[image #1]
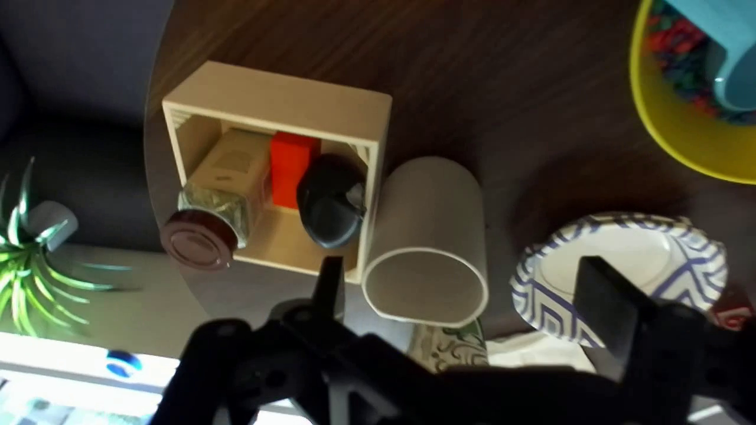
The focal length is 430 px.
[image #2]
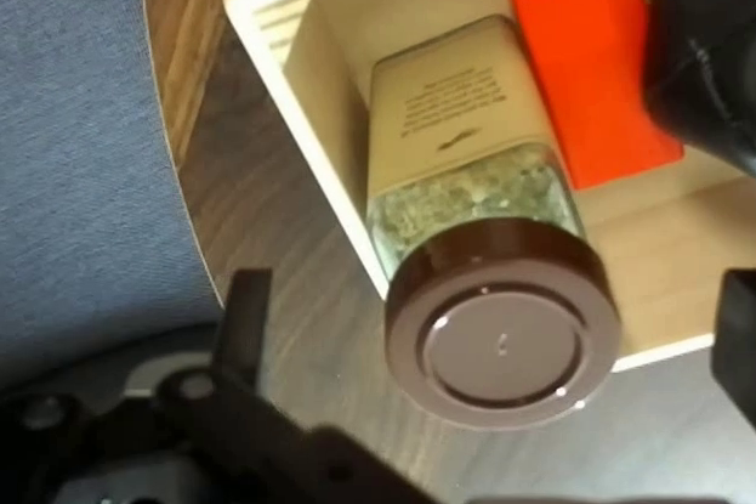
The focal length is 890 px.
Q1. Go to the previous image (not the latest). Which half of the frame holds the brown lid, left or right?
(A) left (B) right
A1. A

